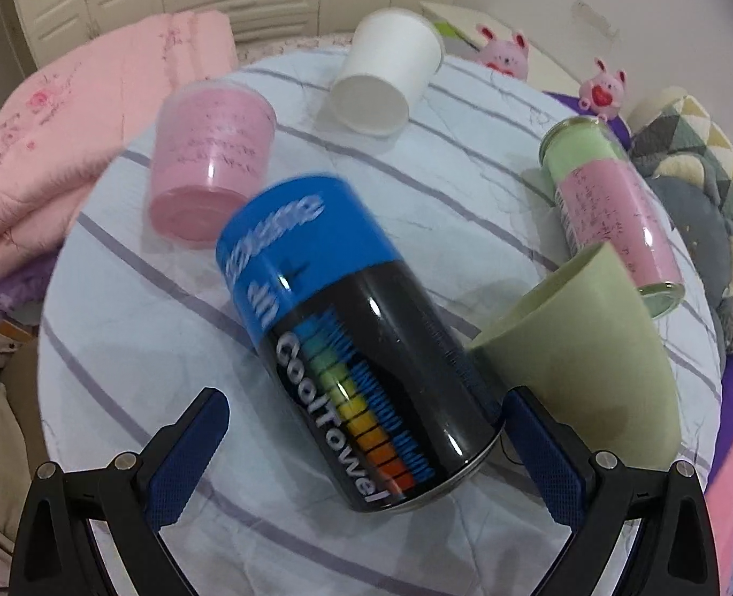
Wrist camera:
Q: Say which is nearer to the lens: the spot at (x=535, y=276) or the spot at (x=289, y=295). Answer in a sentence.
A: The spot at (x=289, y=295) is closer to the camera.
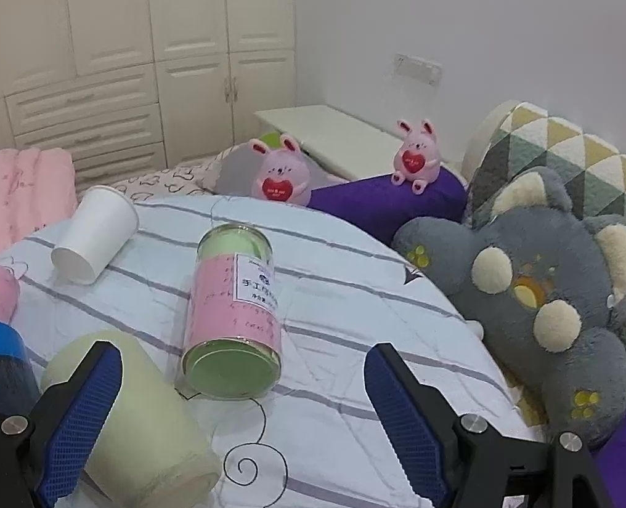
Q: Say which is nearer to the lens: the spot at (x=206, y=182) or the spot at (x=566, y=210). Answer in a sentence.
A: The spot at (x=566, y=210) is closer to the camera.
